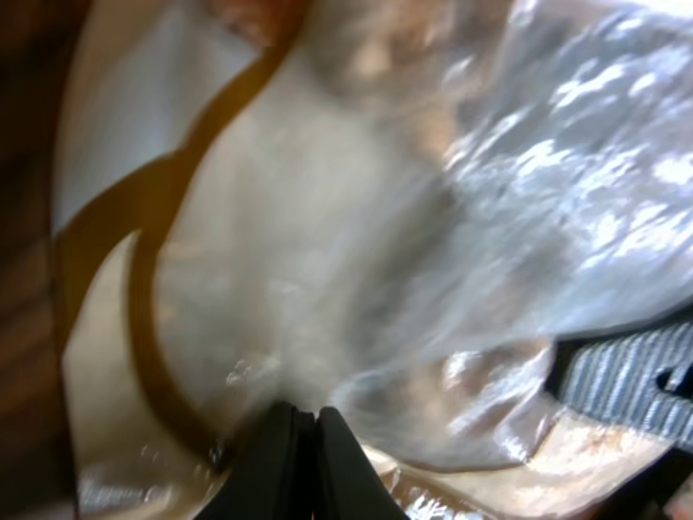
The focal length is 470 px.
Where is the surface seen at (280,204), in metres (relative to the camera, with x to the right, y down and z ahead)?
(-0.012, -0.010, 0.087)

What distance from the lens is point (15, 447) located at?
0.073 metres

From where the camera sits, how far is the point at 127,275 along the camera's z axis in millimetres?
74

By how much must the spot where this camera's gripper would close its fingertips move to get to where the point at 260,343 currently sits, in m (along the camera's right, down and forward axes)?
(-0.008, -0.017, 0.001)

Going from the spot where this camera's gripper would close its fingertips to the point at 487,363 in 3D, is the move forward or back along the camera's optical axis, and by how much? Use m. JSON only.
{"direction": "forward", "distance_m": 0.037}

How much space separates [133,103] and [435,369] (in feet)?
0.310

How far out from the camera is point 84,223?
67 millimetres

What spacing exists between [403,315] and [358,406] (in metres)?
0.025

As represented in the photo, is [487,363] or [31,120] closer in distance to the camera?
[31,120]

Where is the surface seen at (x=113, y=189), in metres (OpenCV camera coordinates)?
(-0.035, -0.010, 0.067)

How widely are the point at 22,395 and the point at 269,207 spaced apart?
52 millimetres

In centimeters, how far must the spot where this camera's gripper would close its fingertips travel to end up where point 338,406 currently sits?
1.5

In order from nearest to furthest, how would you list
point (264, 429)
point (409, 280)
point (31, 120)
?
point (31, 120) → point (264, 429) → point (409, 280)

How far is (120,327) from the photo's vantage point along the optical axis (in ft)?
0.254

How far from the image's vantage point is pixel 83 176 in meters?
0.064

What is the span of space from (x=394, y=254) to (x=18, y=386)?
7.6 cm

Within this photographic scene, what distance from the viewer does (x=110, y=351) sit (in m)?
0.078

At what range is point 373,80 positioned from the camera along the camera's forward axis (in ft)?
0.281

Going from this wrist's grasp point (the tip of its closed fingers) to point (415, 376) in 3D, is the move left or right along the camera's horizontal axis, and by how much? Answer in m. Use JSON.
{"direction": "right", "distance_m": 0.027}

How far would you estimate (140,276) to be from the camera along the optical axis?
0.076 metres

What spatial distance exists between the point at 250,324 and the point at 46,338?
36mm

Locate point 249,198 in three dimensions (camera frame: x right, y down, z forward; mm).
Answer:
(-18, -11, 83)

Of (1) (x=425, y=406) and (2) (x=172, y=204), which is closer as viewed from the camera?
(2) (x=172, y=204)

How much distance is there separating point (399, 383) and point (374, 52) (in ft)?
0.253

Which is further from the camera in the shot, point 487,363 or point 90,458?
point 487,363

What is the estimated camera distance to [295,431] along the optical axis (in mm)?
81

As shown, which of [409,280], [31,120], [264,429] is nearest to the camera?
[31,120]
